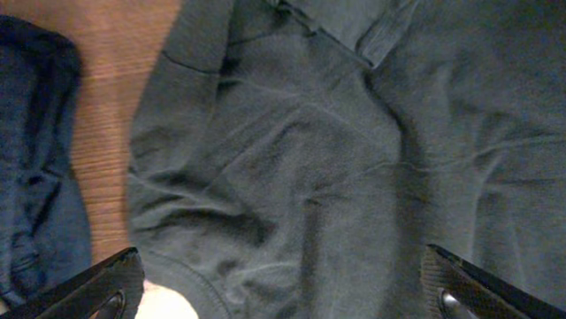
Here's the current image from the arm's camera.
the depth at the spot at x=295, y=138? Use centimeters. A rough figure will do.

18 cm

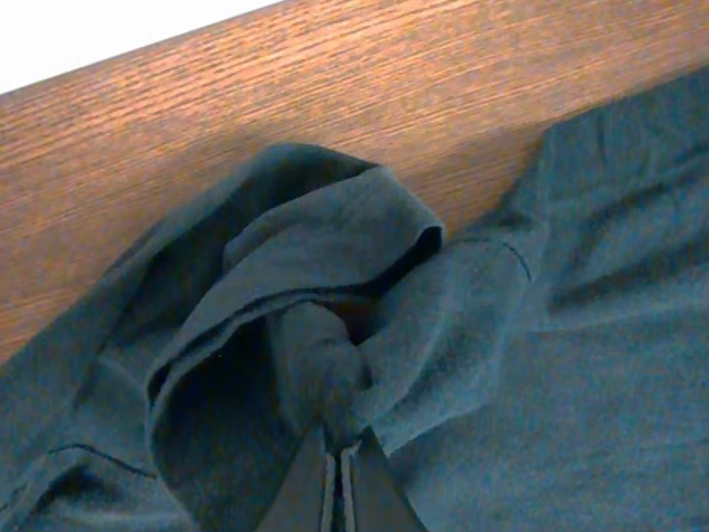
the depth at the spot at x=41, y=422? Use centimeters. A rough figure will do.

18 cm

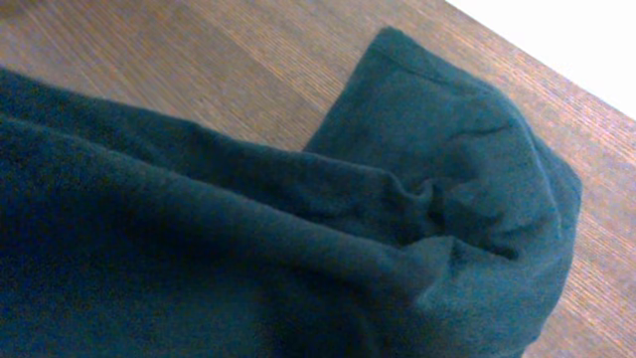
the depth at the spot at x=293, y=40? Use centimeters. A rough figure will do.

27 cm

